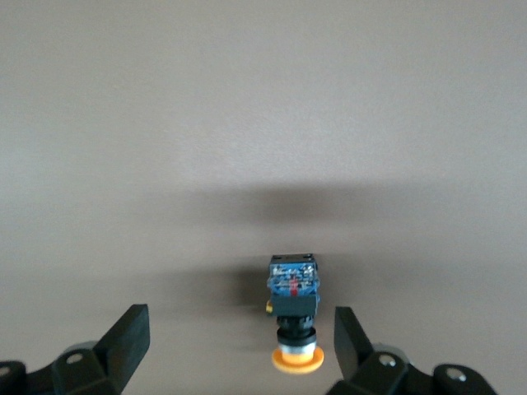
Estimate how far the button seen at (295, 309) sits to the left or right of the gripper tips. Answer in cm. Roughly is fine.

3 right

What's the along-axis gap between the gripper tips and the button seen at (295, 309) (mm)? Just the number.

56

